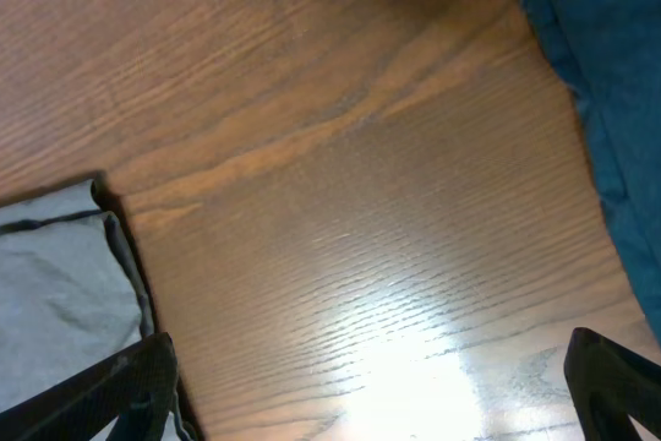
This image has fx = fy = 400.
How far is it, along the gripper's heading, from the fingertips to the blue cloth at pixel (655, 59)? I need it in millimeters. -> Something like 156 millimeters.
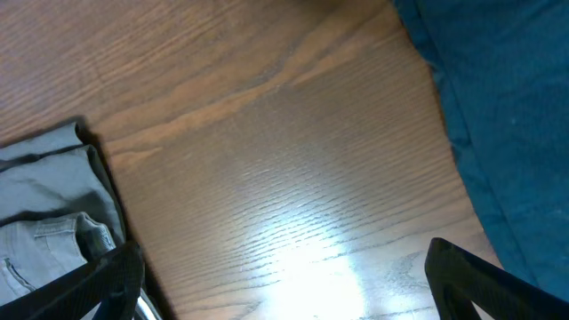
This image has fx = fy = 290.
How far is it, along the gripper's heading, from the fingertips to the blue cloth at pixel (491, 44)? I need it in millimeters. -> Something like 159 millimeters.
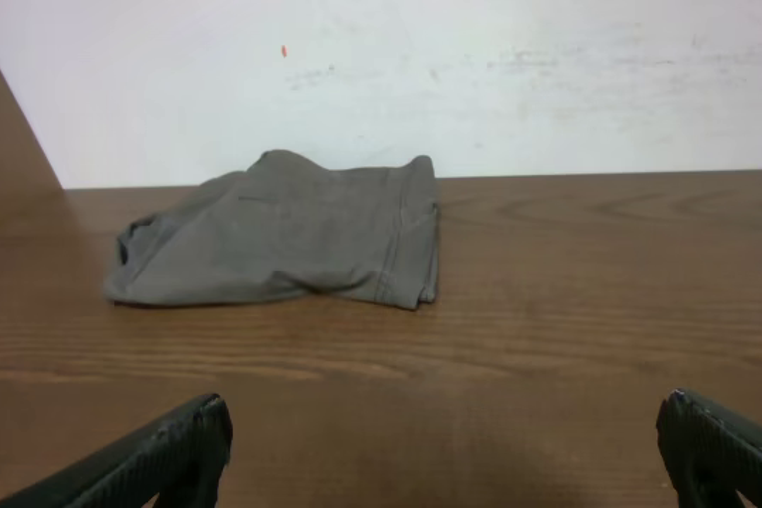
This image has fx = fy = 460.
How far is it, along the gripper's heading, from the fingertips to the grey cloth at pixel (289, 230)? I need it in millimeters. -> Something like 335 millimeters.
